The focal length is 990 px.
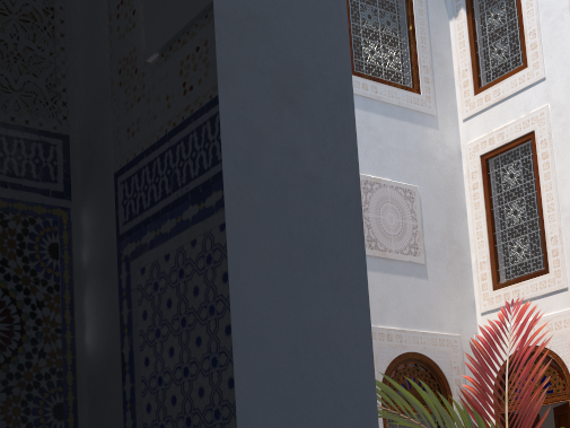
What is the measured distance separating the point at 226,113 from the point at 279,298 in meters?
0.16

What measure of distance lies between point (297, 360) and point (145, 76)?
589 mm

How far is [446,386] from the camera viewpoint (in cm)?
658

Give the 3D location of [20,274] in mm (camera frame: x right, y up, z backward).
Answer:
(-360, -81, -1343)

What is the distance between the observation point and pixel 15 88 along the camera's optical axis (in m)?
1.43

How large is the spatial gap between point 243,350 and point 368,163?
6.01 m

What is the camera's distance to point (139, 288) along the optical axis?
48.4 inches

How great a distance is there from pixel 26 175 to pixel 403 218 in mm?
5511

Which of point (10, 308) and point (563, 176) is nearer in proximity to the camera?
point (10, 308)

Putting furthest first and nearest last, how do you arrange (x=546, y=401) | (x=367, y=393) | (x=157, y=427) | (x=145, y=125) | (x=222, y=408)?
(x=546, y=401)
(x=145, y=125)
(x=157, y=427)
(x=222, y=408)
(x=367, y=393)

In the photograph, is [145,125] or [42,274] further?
[42,274]

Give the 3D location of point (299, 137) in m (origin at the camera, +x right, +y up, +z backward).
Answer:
(0.01, 0.06, -0.89)

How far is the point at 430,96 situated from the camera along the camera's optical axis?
7.30 m

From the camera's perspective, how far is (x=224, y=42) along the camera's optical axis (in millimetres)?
865

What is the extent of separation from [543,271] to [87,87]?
18.0 feet

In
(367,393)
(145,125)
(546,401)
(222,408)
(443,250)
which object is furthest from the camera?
(443,250)

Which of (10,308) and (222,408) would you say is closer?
(222,408)

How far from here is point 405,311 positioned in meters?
6.56

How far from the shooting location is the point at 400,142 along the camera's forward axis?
6.99 m

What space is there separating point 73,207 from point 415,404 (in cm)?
419

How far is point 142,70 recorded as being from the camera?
1294 millimetres

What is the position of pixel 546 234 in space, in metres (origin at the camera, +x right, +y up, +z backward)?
(1.69, -0.14, -6.60)

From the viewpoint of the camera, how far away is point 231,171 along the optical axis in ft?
2.72
